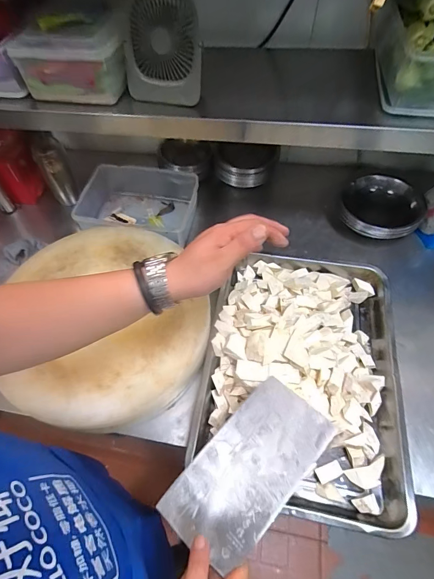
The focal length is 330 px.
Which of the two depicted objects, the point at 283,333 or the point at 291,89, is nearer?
the point at 283,333

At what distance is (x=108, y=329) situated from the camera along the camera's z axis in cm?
37.1

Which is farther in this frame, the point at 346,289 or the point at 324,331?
the point at 346,289

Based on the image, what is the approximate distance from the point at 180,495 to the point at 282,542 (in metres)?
0.876

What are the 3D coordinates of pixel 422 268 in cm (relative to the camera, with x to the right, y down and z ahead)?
(44.1, -4.2, 74.2)

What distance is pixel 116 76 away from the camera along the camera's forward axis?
560mm

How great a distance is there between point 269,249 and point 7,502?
2.015ft

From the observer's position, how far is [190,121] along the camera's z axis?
55.2cm

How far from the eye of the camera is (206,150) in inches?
32.91

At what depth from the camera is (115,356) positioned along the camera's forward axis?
54.0cm

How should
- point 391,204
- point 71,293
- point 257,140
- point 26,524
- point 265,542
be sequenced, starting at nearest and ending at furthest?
point 26,524 → point 71,293 → point 257,140 → point 391,204 → point 265,542

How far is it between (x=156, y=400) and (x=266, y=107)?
58.4 cm

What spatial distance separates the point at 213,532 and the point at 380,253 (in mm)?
657

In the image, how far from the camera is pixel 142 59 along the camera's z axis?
1.732 feet

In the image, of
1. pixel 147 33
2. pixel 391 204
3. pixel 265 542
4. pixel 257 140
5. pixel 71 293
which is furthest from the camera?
pixel 265 542

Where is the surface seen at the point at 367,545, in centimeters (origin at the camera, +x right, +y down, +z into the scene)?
(46.6, 80.7, 104.2)

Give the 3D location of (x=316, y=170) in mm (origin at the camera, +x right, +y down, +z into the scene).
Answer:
(256, -310, 891)

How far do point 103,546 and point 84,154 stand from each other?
94.9 centimetres

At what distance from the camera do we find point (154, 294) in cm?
35.6

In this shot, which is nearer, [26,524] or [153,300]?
[26,524]

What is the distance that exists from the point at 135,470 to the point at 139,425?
2.221 ft

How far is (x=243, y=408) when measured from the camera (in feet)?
1.554

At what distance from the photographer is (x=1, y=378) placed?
1.629 ft
